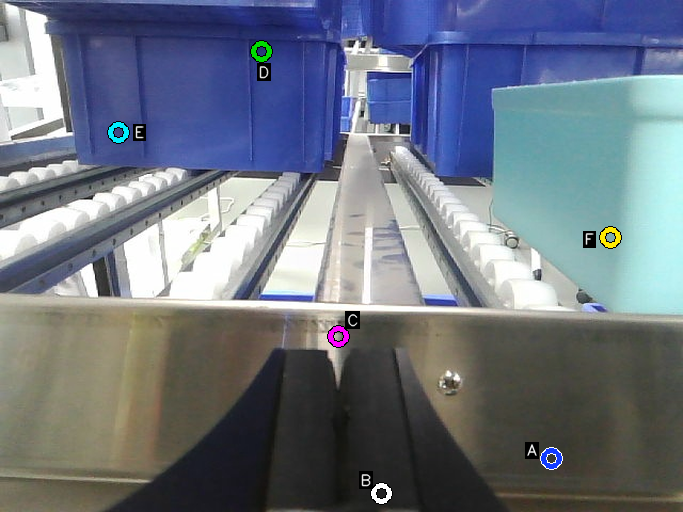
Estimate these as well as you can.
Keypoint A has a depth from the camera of 192 millimeters.
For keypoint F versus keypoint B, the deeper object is keypoint F.
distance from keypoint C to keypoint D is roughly 504 millimeters
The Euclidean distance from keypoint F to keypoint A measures 108 millimeters.
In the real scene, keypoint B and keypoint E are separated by 687 millimeters, point to point.
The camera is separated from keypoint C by 198 millimeters.
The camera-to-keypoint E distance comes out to 678 millimeters.
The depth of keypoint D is 626 millimeters.
